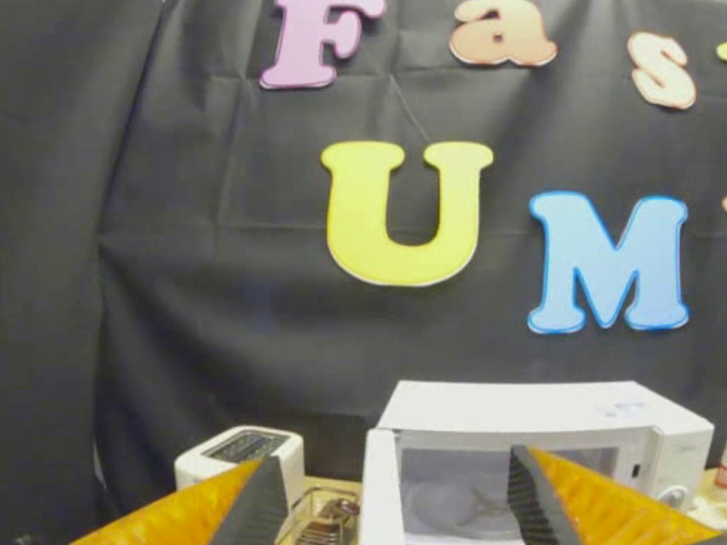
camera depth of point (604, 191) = 0.882 metres
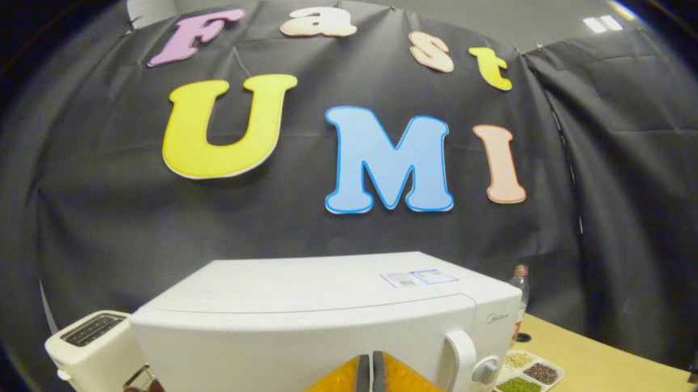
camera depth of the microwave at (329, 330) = 0.179 metres
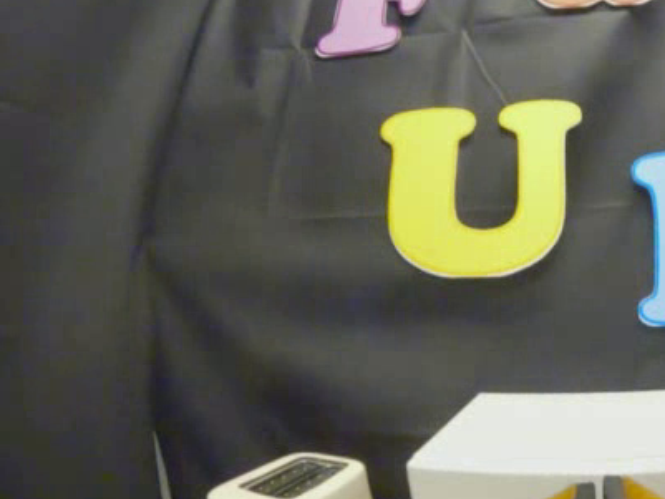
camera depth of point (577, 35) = 0.815 metres
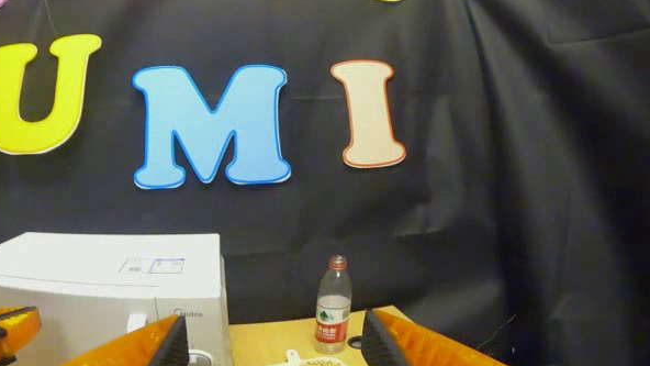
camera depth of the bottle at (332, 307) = 0.593 metres
